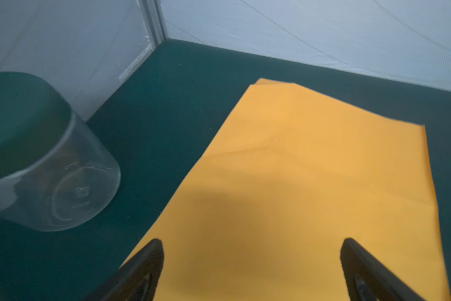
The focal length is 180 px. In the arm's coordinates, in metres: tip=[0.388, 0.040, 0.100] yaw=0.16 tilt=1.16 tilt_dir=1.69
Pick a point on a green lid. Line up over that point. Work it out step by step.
Green lid: at (43, 158)
Where the gripper would land: (241, 276)
Gap right in the image ≈ -0.138 m
Gap up in the image ≈ 0.054 m
Image right, in the arm's axes = (cos(yaw), sin(yaw)) = (cos(0.16), sin(0.16)) = (0.987, 0.159)
Image up, in the arm's axes = (-sin(yaw), cos(yaw)) = (-0.159, 0.987)
Move = gap right × image right + gap up × image up = -0.138 × (0.987, 0.159) + 0.054 × (-0.159, 0.987) = (-0.145, 0.031) m
Goal = tip + move = (0.388, 0.040) + (-0.145, 0.031) = (0.243, 0.071) m
Distance to move = √((-0.145)² + 0.031²) = 0.148 m
Lined up before the move (within 0.02 m)? 0.148 ≥ 0.02, so no
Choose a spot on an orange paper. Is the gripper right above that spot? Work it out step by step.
Orange paper: at (318, 173)
Where the gripper would land: (241, 276)
Gap right in the image ≈ 0.094 m
Gap up in the image ≈ 0.100 m
Image right, in the arm's axes = (cos(yaw), sin(yaw)) = (cos(0.16), sin(0.16)) = (0.987, 0.159)
Image up, in the arm's axes = (-sin(yaw), cos(yaw)) = (-0.159, 0.987)
Move = gap right × image right + gap up × image up = 0.094 × (0.987, 0.159) + 0.100 × (-0.159, 0.987) = (0.077, 0.114) m
Goal = tip + move = (0.388, 0.040) + (0.077, 0.114) = (0.465, 0.154) m
Distance to move = √(0.077² + 0.114²) = 0.138 m
Lined up (within 0.02 m)? 0.138 ≥ 0.02, so no
